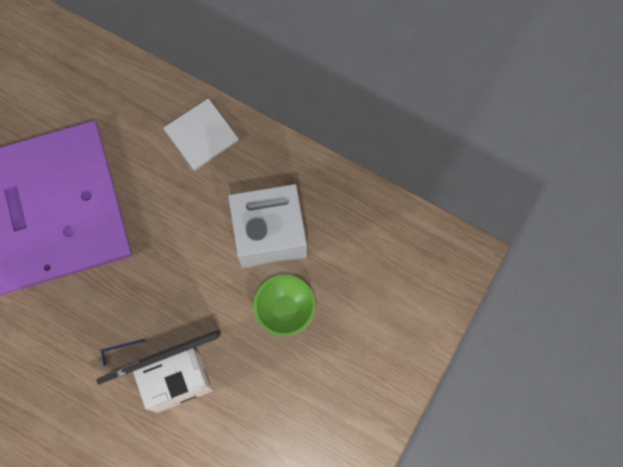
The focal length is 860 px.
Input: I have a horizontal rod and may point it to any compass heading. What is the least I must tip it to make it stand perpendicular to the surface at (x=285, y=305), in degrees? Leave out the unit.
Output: 90
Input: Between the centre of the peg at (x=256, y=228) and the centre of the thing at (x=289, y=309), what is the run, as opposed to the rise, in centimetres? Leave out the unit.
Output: 9.9
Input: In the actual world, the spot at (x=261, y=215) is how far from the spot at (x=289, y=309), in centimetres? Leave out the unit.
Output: 13.8
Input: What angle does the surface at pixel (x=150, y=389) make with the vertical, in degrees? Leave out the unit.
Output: 90
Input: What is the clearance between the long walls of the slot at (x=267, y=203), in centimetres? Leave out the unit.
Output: 1.3
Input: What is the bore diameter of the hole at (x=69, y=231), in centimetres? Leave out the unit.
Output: 1.7
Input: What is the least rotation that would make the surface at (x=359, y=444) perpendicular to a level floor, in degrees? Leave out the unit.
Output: 90
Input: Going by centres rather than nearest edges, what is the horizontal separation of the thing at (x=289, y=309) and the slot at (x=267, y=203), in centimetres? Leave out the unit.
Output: 13.1
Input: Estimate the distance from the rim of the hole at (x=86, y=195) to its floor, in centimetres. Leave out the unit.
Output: 0.9
